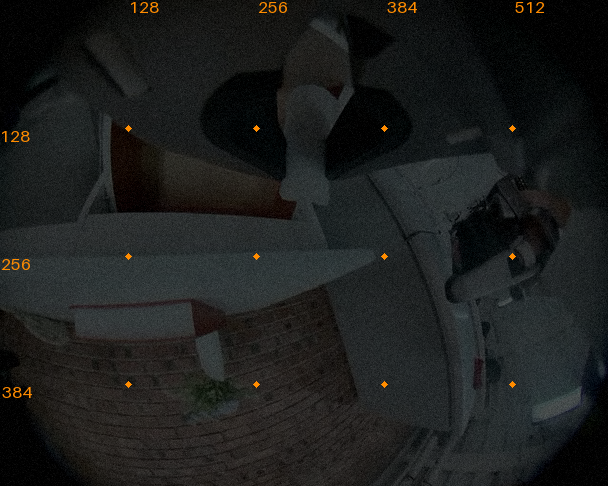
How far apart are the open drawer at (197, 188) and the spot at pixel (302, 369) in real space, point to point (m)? They're about 0.817 m apart.
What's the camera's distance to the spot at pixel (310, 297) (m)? I'd estimate 0.791 m.
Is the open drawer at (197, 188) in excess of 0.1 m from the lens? Yes.
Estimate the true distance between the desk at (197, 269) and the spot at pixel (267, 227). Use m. Close to 0.116 m.
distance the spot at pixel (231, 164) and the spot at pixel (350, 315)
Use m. 0.739 m
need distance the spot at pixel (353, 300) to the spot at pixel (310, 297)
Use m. approx 0.257 m
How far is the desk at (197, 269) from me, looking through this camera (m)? Around 0.070 m.
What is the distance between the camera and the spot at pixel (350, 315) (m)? About 0.641 m.
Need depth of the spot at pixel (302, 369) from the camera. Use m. About 0.571 m.
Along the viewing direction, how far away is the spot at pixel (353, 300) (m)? Estimated at 0.626 m.
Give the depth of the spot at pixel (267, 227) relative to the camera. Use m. Around 0.179 m.
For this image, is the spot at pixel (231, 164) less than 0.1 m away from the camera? Yes.
